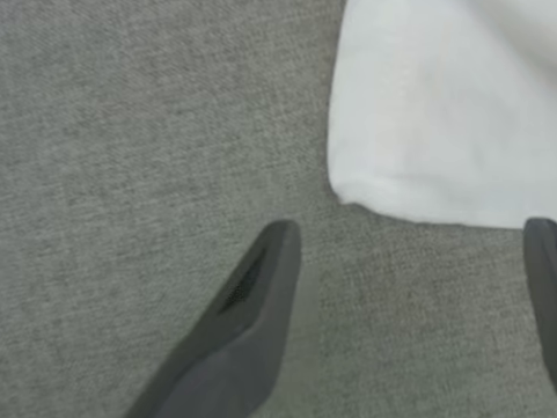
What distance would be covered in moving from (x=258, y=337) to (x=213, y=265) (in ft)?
0.193

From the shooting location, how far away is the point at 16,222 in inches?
5.77

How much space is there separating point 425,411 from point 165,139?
0.300ft

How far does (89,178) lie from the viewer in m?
0.144

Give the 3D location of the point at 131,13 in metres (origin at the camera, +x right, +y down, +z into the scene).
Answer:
(-0.034, -0.046, 0.141)

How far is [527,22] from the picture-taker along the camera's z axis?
0.121 metres

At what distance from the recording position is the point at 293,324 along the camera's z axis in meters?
0.139

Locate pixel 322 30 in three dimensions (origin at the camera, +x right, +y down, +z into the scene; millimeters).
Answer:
(10, -42, 134)

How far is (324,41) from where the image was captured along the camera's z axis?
134 mm

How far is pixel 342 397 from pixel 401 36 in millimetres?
88

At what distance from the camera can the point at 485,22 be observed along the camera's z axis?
0.124m

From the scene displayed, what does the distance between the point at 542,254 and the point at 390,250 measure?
0.157ft

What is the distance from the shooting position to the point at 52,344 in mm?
147

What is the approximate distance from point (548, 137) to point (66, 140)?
0.373 feet

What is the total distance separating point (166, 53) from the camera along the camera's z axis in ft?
0.459

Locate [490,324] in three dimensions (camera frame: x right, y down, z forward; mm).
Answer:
(52, 29, 133)

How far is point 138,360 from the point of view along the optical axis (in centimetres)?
14.5

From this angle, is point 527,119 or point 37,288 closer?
point 527,119

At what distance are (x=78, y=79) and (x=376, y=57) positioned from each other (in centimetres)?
7.0
